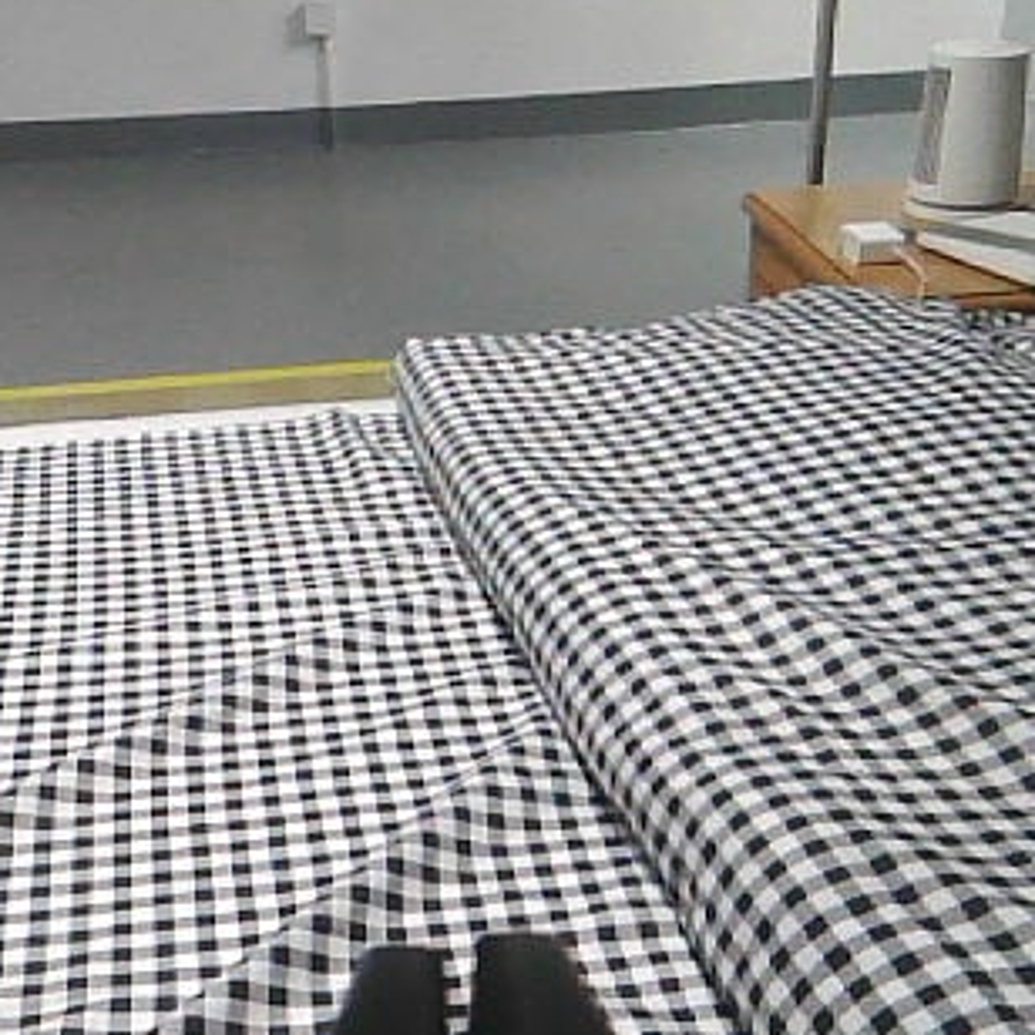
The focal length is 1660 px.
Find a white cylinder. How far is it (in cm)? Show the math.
Location: (972, 129)
Edge pixels: (923, 120), (1024, 128)
Span in the image = sqrt((1024 - 923)^2 + (128 - 120)^2) = 101 px
True span ≈ 11.3 cm
Distance = focal length * true span / span in the image = 1660 * 11.3 / 101 = 185.7 cm
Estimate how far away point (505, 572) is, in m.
1.090
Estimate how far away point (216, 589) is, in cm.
116.9
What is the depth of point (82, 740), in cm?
99.0
